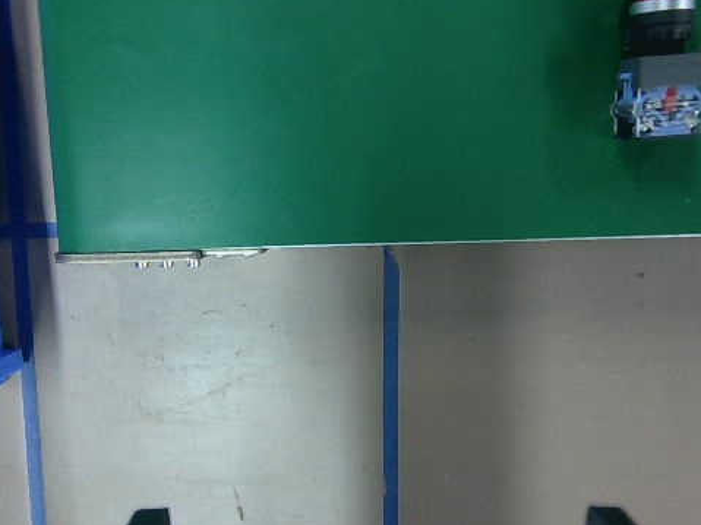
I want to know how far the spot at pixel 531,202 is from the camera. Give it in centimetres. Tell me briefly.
The z-distance from the camera to the spot at pixel 531,202 is 36.4 centimetres.
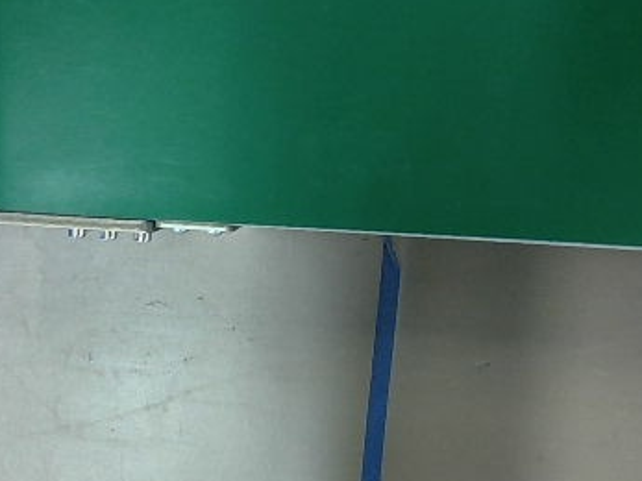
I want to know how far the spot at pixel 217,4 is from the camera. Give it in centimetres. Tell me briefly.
The z-distance from the camera to the spot at pixel 217,4 is 35.8 centimetres.
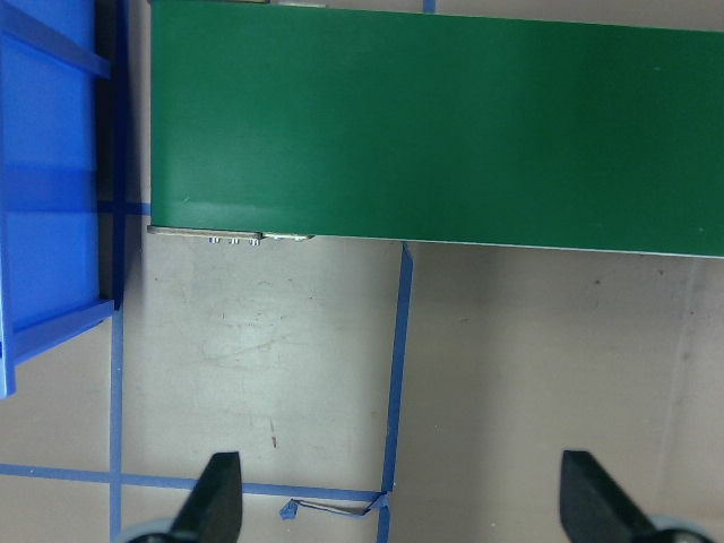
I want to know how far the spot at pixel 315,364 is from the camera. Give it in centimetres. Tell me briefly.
The z-distance from the camera to the spot at pixel 315,364 is 44.7 centimetres.
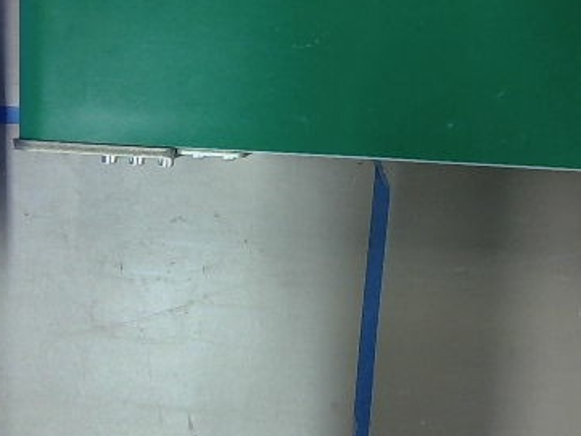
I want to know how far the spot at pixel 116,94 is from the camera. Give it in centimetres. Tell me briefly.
The z-distance from the camera to the spot at pixel 116,94 is 36.3 centimetres.
